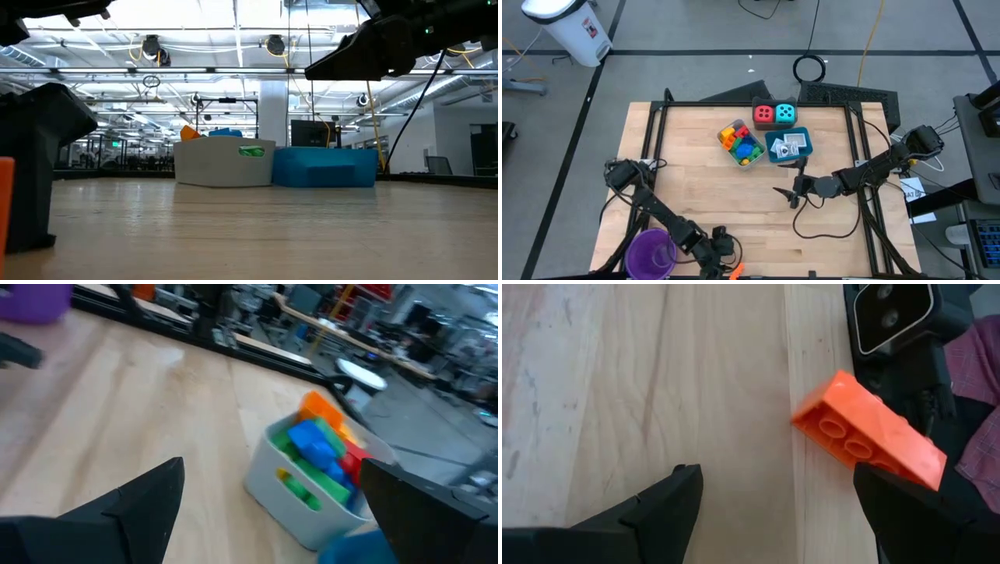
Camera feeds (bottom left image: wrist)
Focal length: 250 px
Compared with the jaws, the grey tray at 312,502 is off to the right.
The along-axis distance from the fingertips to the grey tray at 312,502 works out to 11.6 centimetres.
